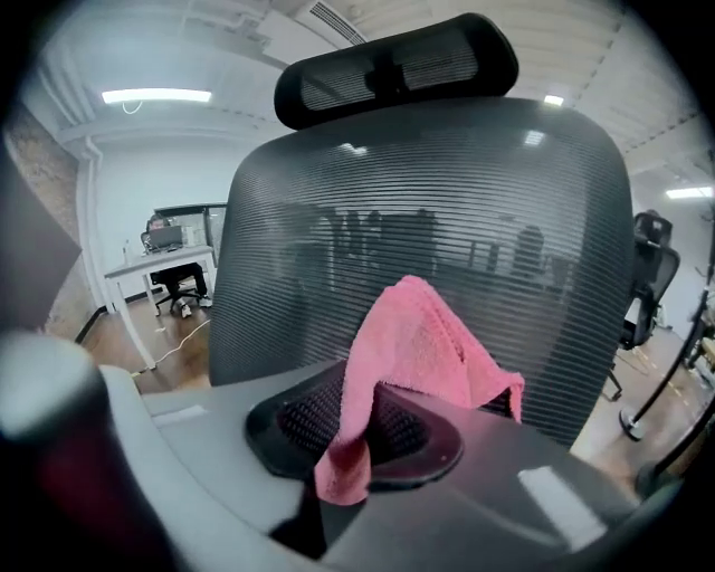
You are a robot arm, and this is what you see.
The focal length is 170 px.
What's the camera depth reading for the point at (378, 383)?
Around 85mm

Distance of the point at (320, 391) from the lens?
Around 70mm

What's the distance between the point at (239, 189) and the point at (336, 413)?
Around 319mm

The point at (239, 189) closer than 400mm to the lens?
Yes

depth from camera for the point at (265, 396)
Around 56mm

